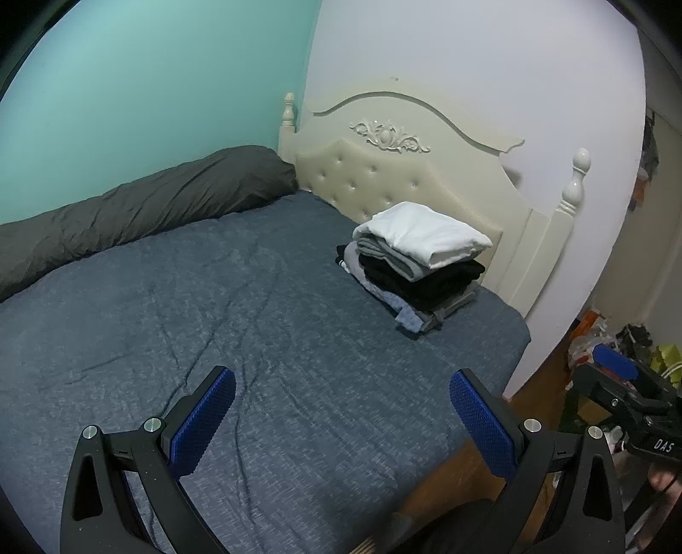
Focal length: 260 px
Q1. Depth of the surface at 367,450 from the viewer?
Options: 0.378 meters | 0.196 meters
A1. 0.378 meters

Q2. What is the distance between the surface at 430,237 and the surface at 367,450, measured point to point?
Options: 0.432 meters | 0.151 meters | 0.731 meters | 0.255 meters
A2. 0.432 meters

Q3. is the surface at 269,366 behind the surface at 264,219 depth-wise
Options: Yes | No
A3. No

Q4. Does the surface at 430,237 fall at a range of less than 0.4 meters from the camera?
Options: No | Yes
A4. No

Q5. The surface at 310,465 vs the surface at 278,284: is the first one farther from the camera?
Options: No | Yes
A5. No

